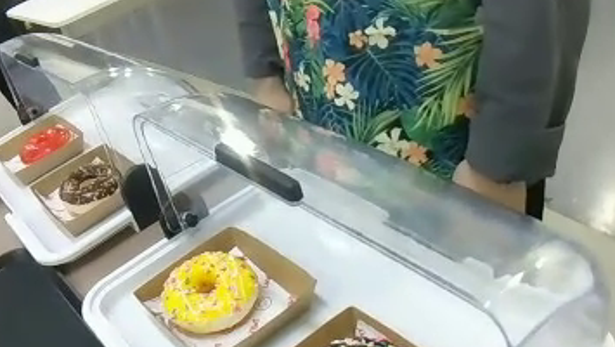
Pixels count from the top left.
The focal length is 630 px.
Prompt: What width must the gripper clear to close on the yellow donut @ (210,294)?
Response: Roughly 93 millimeters.

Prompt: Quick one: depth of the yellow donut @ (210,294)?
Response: Depth: 599 millimeters.

